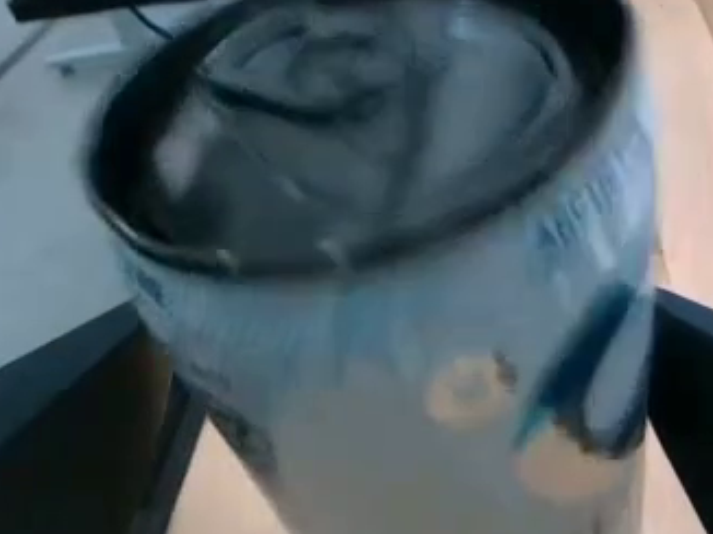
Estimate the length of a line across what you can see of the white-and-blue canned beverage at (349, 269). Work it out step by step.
True size ≈ 5.4 cm
Edge pixels: (125, 269), (648, 269)
Size in the image = 648 - 125 = 523 px
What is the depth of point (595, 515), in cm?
8.6
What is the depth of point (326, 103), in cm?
8.2
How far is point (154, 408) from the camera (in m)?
0.096
